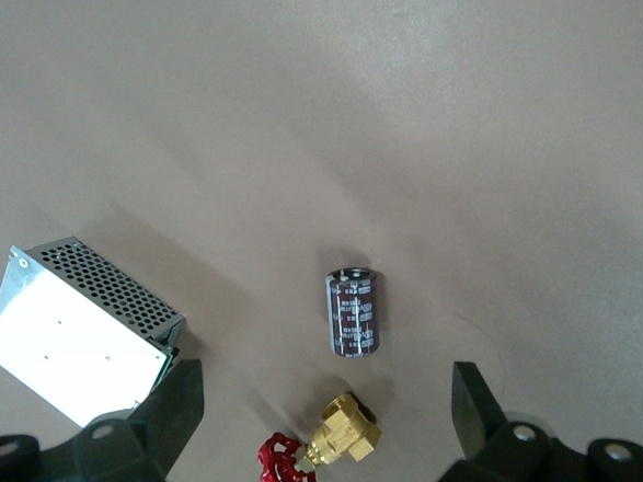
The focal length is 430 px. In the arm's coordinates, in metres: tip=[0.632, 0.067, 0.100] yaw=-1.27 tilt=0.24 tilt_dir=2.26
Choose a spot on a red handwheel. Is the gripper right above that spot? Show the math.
Red handwheel: pixel (284, 462)
Spot straight below the gripper: (367, 307)
Gap right in the picture ≈ -0.057 m
Gap up in the picture ≈ -0.111 m
Picture right, in the arm's axes = (cos(yaw), sin(yaw)) = (cos(-1.27), sin(-1.27)) = (0.296, -0.955)
Picture up, in the arm's axes = (-sin(yaw), cos(yaw)) = (0.955, 0.296)
Move = gap right * picture right + gap up * picture up = -0.057 * (0.296, -0.955) + (-0.111) * (0.955, 0.296) = (-0.123, 0.022) m
New position = tip + move = (0.632, 0.067) + (-0.123, 0.022) = (0.509, 0.089) m
Distance to move = sqrt((-0.123)^2 + 0.022^2) = 0.125 m
Lined up (within 0.02 m)? 0.125 >= 0.02, so no
